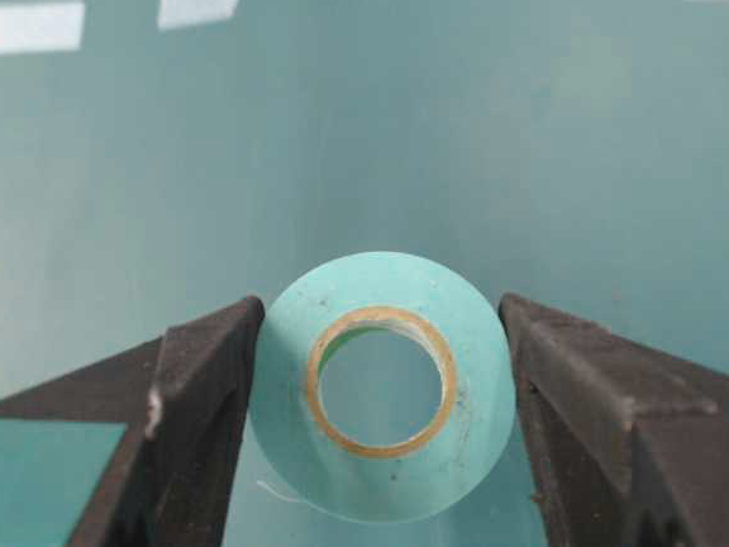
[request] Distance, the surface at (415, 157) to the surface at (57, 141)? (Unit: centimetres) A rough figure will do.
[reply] roughly 11 cm
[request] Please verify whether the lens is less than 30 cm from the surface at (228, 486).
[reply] yes
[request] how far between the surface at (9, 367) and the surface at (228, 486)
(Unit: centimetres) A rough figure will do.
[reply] Roughly 13 cm in a straight line.
